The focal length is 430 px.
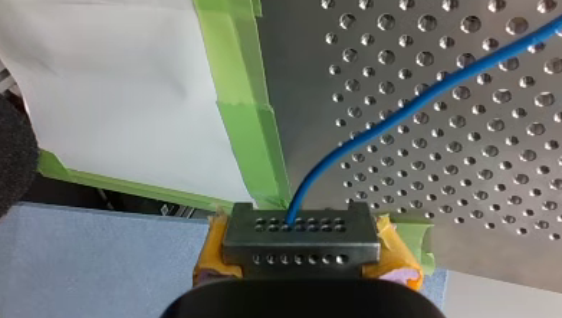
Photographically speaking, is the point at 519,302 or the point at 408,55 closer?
the point at 408,55

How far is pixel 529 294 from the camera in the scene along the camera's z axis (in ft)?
1.173

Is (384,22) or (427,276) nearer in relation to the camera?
(384,22)

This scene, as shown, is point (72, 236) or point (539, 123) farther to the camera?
point (72, 236)

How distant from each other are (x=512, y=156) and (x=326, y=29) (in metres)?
0.132

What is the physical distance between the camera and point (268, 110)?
11.87 inches

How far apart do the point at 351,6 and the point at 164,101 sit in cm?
17.4

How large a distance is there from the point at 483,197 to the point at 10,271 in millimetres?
571

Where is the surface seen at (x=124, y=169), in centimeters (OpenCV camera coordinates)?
(-16.0, 1.0, 44.7)

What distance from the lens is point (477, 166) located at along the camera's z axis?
0.883 feet

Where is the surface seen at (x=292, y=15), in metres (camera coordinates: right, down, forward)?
(0.006, -0.079, 0.241)

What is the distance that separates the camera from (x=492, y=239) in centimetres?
31.3

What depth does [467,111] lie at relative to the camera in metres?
0.244

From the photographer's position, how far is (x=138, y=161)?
42.4 centimetres

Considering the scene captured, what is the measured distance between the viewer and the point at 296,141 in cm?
31.4

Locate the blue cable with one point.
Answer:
(417,107)

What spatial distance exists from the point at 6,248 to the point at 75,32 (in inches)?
13.45

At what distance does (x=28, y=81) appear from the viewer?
0.426m
